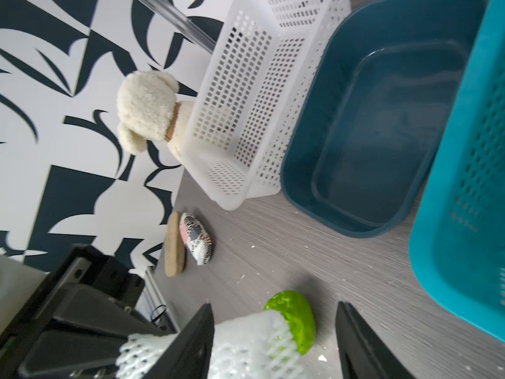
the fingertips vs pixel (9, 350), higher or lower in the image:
Higher.
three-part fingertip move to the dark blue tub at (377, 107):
13 cm to the right, 5 cm up, 24 cm forward.
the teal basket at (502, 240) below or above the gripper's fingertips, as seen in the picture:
Above.
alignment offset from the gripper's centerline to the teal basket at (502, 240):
19 cm to the right, 3 cm down.
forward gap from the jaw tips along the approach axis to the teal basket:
9 cm.
